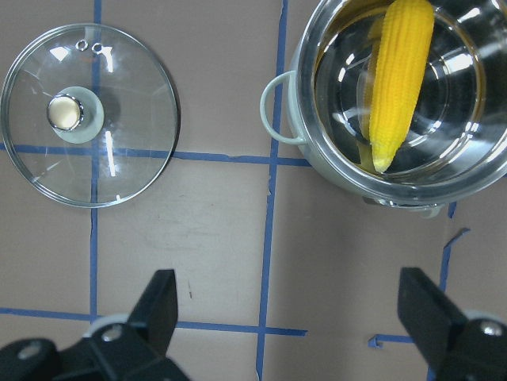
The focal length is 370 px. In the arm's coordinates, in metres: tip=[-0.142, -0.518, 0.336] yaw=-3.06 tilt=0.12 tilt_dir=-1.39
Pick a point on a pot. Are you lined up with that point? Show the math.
Pot: pixel (451, 155)
Going straight down, the gripper lands at: (277, 197)
Gap right in the picture ≈ 0.191 m
Gap up in the picture ≈ 0.054 m
Picture right, in the arm's axes = (cos(yaw), sin(yaw)) = (cos(-3.06), sin(-3.06)) = (-0.997, -0.082)
Picture up, in the arm's axes = (-sin(yaw), cos(yaw)) = (0.082, -0.997)
Move = gap right * picture right + gap up * picture up = 0.191 * (-0.997, -0.082) + 0.054 * (0.082, -0.997) = (-0.186, -0.070) m
Goal = tip + move = (-0.142, -0.518) + (-0.186, -0.070) = (-0.328, -0.588) m
Length of the move = sqrt((-0.186)^2 + (-0.070)^2) = 0.199 m
Lined up (within 0.02 m)? 0.199 >= 0.02, so no
